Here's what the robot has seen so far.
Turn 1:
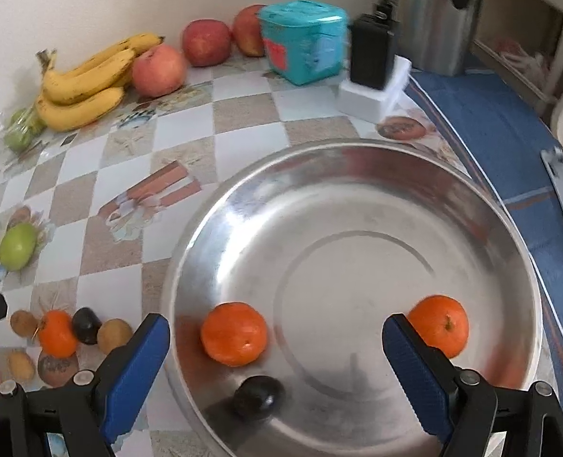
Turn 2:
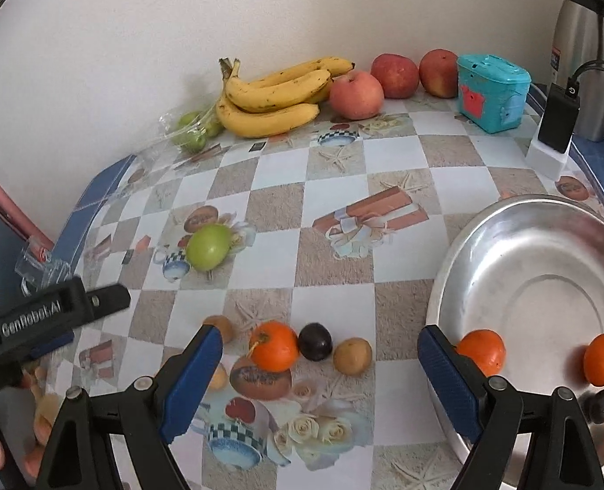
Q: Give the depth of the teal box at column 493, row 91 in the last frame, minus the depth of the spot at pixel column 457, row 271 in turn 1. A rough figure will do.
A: 3 cm
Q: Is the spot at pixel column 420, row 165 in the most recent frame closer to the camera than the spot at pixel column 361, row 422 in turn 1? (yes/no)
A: no
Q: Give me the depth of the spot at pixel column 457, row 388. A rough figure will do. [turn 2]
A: about 7 cm
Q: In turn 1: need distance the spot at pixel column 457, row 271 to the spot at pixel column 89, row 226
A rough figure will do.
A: about 30 cm
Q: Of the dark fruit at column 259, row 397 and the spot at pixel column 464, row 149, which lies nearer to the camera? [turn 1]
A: the dark fruit at column 259, row 397
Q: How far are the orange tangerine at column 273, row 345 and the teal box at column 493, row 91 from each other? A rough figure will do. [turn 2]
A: about 33 cm
